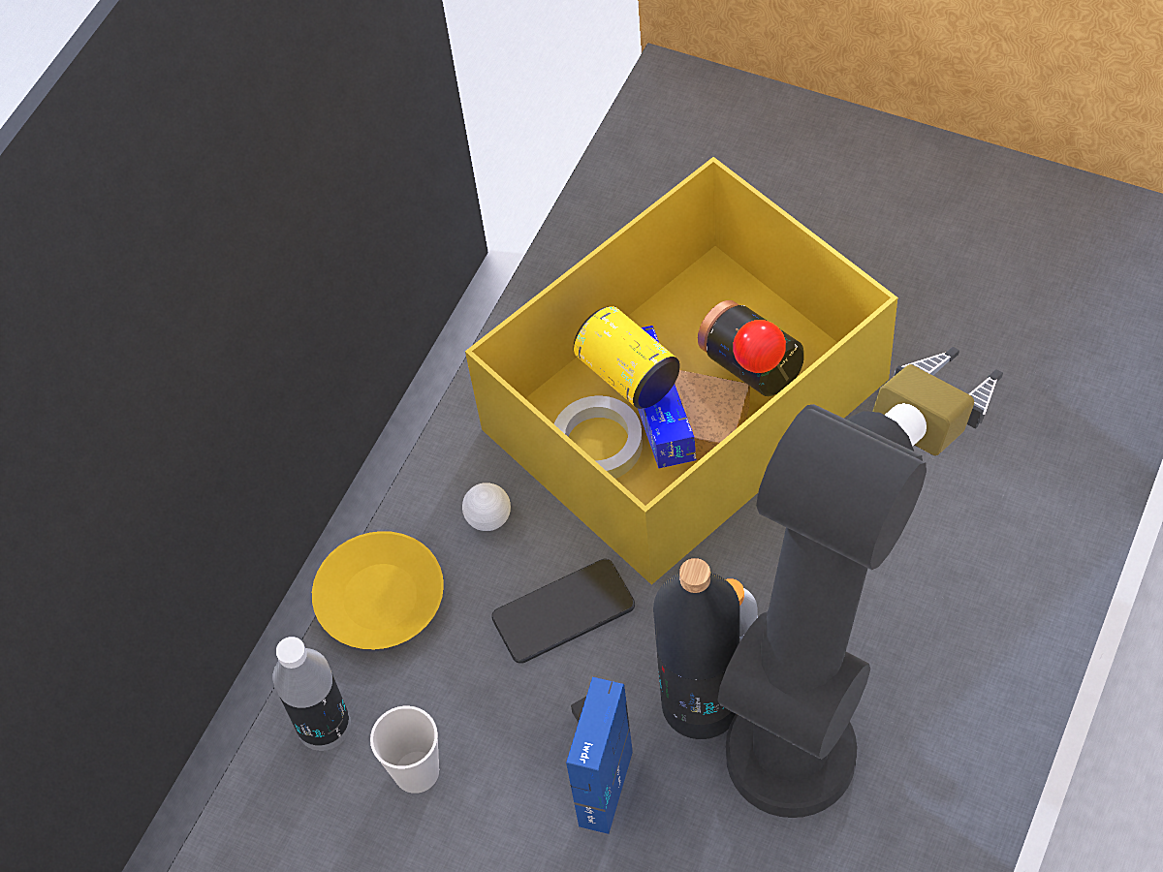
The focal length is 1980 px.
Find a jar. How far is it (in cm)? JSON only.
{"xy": [721, 352], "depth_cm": 235.0}
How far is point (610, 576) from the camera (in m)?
2.292
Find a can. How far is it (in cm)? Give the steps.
Pixel: (626, 357)
Opposite edges: (584, 321), (667, 392)
Size in the image = √((667 - 584)² + (392 - 321)²) = 109 px
Real size ≈ 12.6 cm
Depth = focal length · real size / size in the image = 1980 · 12.6 / 109 = 228.9 cm
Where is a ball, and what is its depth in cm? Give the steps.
Pixel: (486, 507)
Opposite edges: (462, 506), (510, 506)
Size in the image = 510 - 462 = 48 px
Real size ≈ 5.5 cm
Depth = focal length · real size / size in the image = 1980 · 5.5 / 48 = 226.9 cm
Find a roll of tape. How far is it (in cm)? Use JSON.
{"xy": [614, 414], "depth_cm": 239.6}
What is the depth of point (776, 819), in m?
2.132
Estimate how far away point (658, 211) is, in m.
2.380
